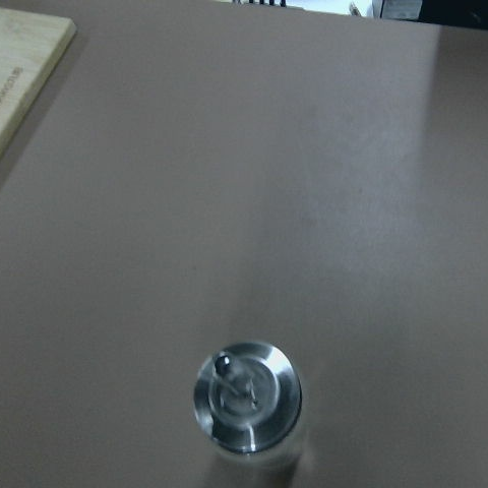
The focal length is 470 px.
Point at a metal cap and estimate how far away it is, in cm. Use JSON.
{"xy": [248, 390], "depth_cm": 22.4}
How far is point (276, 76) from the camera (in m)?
0.52
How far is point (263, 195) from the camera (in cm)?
45.8
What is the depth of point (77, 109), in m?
0.51
